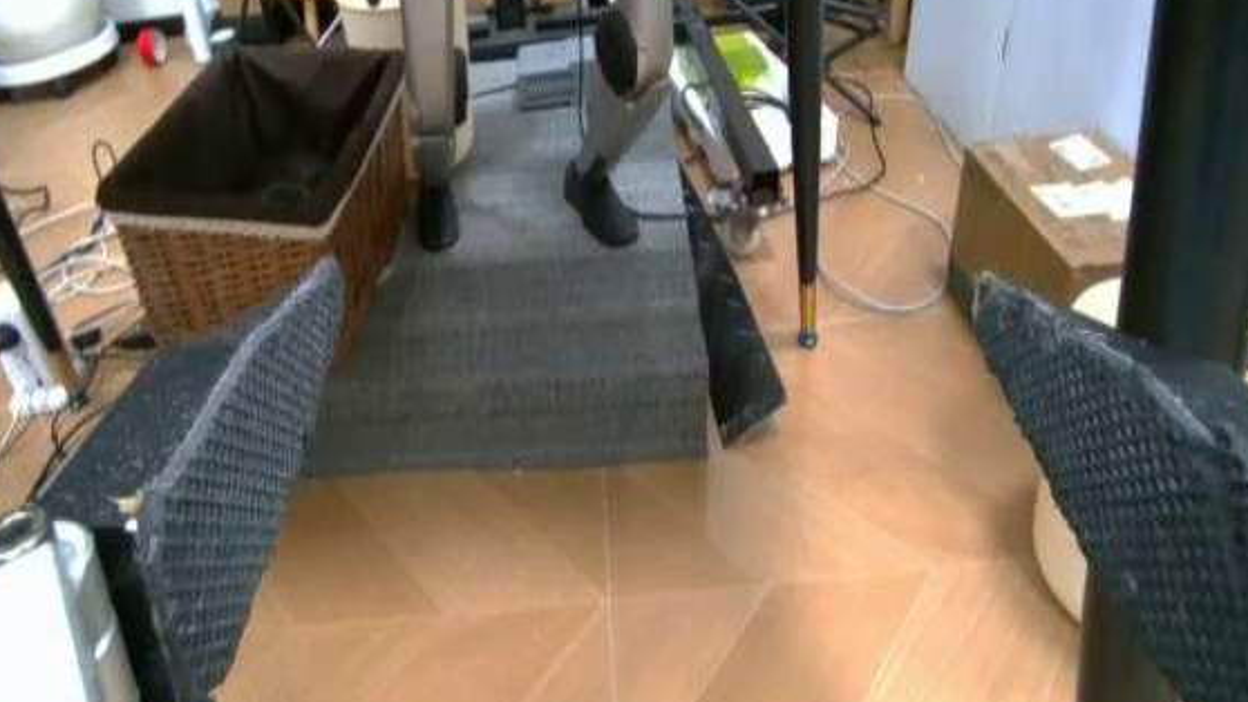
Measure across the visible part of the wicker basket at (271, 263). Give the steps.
True span: about 44.8 cm
Edge pixels: (147, 317), (406, 206)
Span in the image = sqrt((406 - 147)^2 + (317 - 206)^2) = 282 px
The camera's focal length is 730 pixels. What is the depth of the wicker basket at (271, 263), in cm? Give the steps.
Depth = focal length * true span / span in the image = 730 * 44.8 / 282 = 116.0 cm
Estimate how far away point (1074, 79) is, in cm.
130.2
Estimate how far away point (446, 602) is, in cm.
96.2
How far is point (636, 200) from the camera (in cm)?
140.0
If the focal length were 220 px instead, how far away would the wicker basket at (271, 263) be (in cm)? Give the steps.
Depth = focal length * true span / span in the image = 220 * 44.8 / 282 = 35.0 cm
